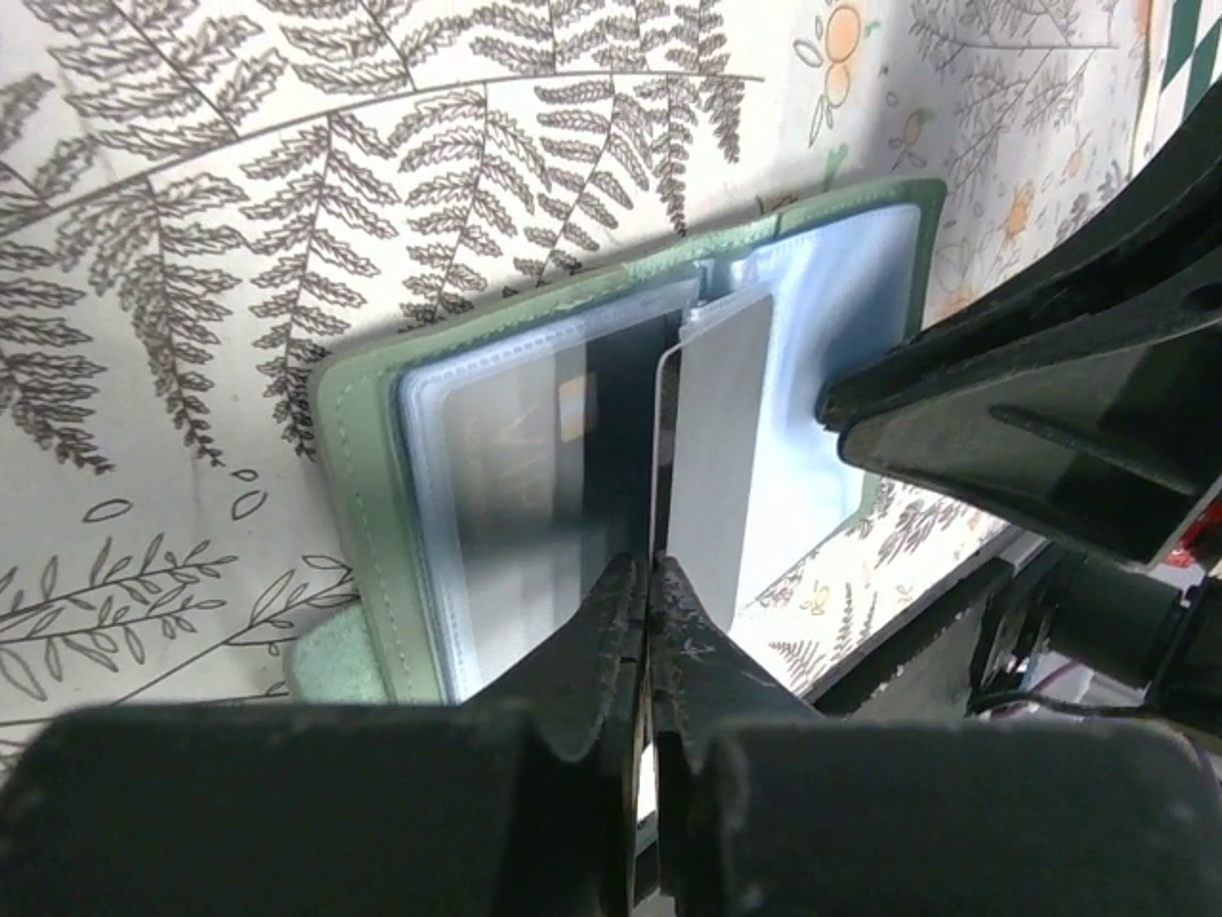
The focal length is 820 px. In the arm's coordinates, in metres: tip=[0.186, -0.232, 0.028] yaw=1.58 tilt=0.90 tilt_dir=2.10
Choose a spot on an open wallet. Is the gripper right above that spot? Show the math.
Open wallet: at (356, 459)
Going straight down, the gripper lands at: (587, 540)
Gap right in the image ~ -0.042 m
Gap up in the image ~ 0.031 m
Image right, in the arm's axes = (cos(yaw), sin(yaw)) = (cos(1.58), sin(1.58)) = (-0.009, 1.000)
Image up, in the arm's axes = (-sin(yaw), cos(yaw)) = (-1.000, -0.009)
Move = gap right * image right + gap up * image up = -0.042 * (-0.009, 1.000) + 0.031 * (-1.000, -0.009) = (-0.031, -0.042) m
Target = tip + move = (0.186, -0.232) + (-0.031, -0.042) = (0.155, -0.274) m
Length of the move = sqrt((-0.031)**2 + (-0.042)**2) = 0.052 m
Lined up (within 0.02 m)? 0.052 >= 0.02, so no
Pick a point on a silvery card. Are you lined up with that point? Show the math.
Silvery card: at (726, 449)
Going straight down, the gripper lands at: (587, 540)
Gap right in the image ~ 0.034 m
Gap up in the image ~ 0.009 m
Image right, in the arm's axes = (cos(yaw), sin(yaw)) = (cos(1.58), sin(1.58)) = (-0.009, 1.000)
Image up, in the arm's axes = (-sin(yaw), cos(yaw)) = (-1.000, -0.009)
Move = gap right * image right + gap up * image up = 0.034 * (-0.009, 1.000) + 0.009 * (-1.000, -0.009) = (-0.009, 0.034) m
Target = tip + move = (0.186, -0.232) + (-0.009, 0.034) = (0.177, -0.198) m
Length of the move = sqrt((-0.009)**2 + 0.034**2) = 0.035 m
Lined up (within 0.02 m)? 0.035 >= 0.02, so no
